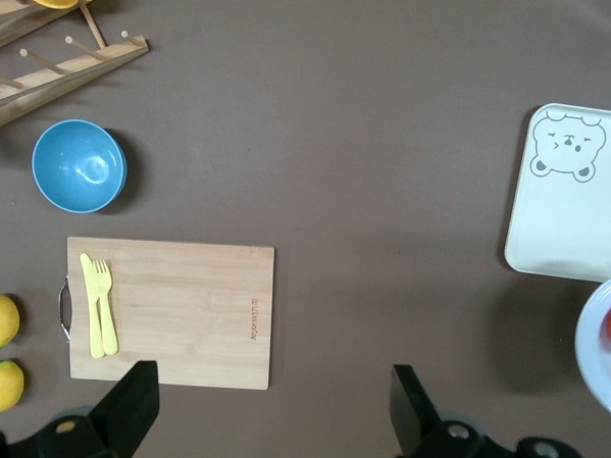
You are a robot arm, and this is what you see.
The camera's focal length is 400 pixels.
What is the depth value of the surface at 43,203? In centimetres, please. No need to be exact. 63
How far off is the surface at 498,433 from whoever took this picture? In centimetres, please. No need to be exact. 67
How far from the camera would you say the surface at 382,131 is? In centimetres, please. No need to be exact. 62
How far is the surface at 143,92 from where the picture was taken? In centimetres, please. No need to be exact. 61
How much distance separates the camera from the surface at 270,168? In centimetres, please. No need to be exact. 62
From the surface at 366,445, how far is the surface at 43,203? In centimetres, please. No need to be exact. 67
how far the surface at 382,131 from the surface at 498,433
In centimetres, please. No need to be exact. 55
Along the viewing direction, how far away is the surface at 366,445? In centimetres, please. No need to be exact. 67
